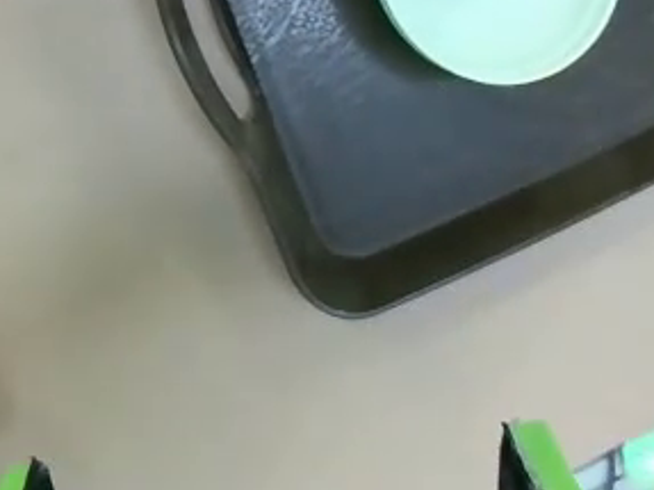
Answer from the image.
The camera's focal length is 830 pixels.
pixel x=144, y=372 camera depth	397 mm
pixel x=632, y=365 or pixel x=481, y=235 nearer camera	Pixel x=481, y=235
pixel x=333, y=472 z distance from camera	452 mm
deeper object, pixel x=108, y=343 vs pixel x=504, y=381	Pixel x=504, y=381
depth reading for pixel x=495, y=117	419 mm
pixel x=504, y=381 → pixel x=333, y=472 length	113 mm
